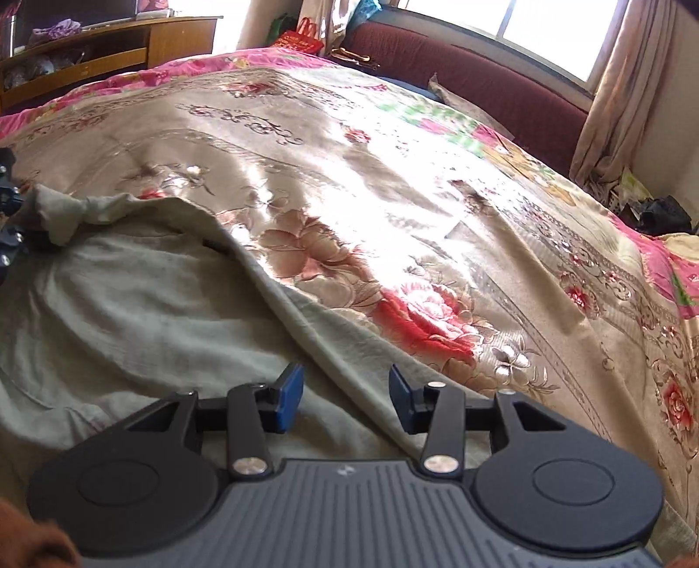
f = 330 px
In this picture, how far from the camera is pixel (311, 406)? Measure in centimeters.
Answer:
15.9 centimeters
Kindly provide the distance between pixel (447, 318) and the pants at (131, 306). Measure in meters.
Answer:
0.239 meters
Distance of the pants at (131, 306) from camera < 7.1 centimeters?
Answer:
no
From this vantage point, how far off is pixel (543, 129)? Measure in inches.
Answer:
56.1 inches
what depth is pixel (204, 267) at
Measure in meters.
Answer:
0.198 meters
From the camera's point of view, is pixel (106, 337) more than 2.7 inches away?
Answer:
yes
